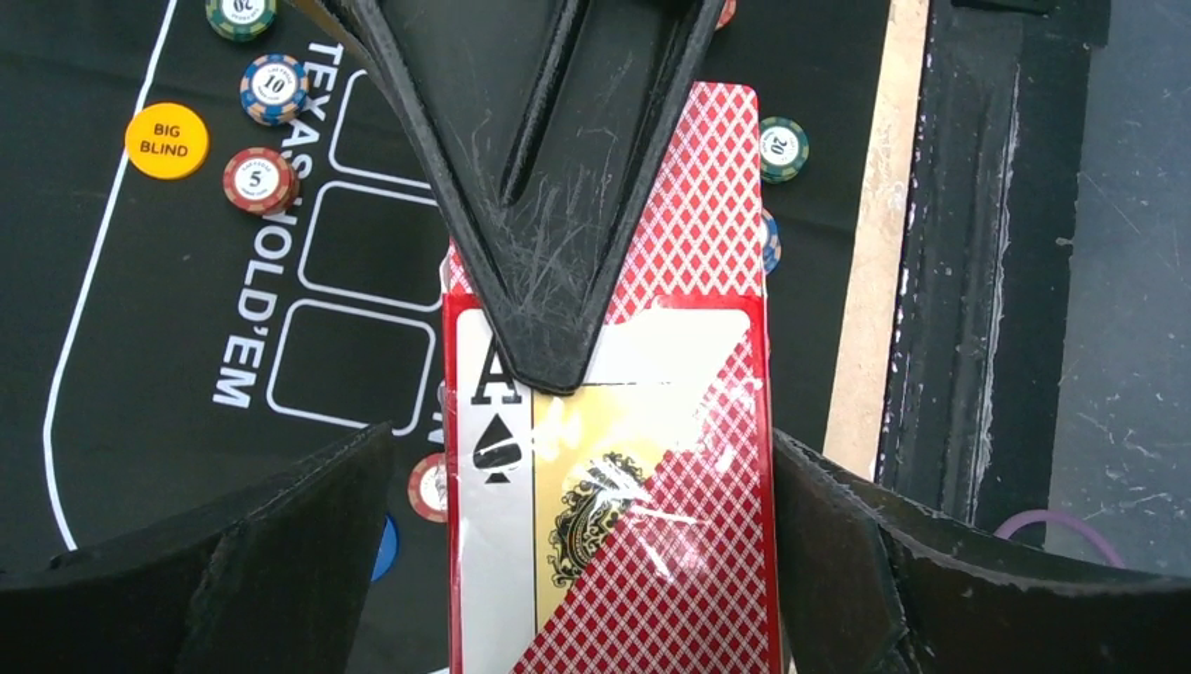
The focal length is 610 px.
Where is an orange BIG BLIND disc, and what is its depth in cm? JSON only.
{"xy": [166, 139], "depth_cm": 38.1}
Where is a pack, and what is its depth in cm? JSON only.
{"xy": [631, 562], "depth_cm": 11.2}
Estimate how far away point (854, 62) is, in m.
0.414
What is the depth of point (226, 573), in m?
0.080
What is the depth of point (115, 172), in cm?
37.9
